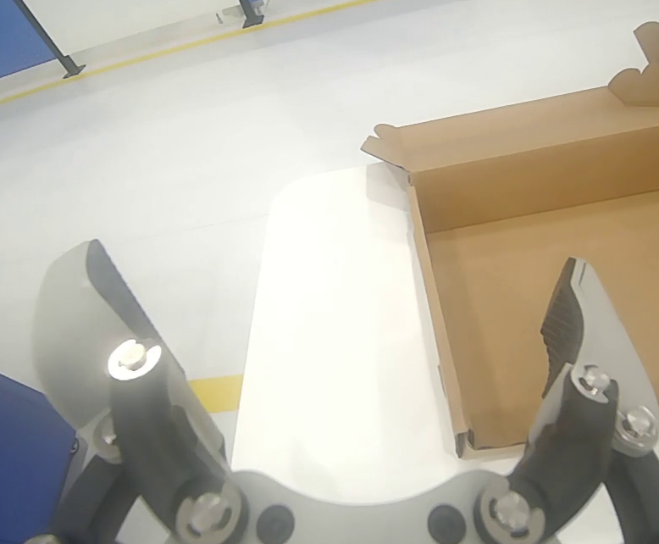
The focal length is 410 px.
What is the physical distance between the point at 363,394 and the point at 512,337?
0.415 feet

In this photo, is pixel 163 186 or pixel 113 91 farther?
pixel 113 91

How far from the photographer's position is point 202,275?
1505 mm

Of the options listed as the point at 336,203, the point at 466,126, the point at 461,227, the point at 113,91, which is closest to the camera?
the point at 461,227

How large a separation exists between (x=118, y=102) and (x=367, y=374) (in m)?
2.876

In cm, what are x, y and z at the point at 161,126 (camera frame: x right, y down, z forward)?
(-92.9, -80.1, 225.2)

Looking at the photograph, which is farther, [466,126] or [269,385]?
[466,126]

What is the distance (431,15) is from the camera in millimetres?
2198

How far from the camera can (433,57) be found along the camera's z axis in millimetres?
1925

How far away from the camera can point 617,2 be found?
5.856ft

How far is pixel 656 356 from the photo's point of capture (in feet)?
0.893

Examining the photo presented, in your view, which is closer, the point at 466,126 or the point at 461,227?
the point at 461,227

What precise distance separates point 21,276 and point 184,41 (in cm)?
207.1

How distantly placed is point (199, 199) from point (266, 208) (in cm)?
34.9

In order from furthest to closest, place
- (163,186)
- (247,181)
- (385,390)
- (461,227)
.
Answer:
(163,186) > (247,181) > (461,227) > (385,390)

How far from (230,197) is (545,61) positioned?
4.989 feet

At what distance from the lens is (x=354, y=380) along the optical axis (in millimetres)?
336

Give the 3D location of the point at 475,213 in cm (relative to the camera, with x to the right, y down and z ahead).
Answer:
(14.2, -5.7, 38.0)

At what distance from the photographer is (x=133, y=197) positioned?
1.908 metres

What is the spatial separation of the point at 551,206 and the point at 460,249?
0.329 ft

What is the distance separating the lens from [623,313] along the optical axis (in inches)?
11.71

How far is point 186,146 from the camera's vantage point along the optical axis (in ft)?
6.733

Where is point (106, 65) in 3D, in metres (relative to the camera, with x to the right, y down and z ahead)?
(-1.708, -1.568, 3.073)
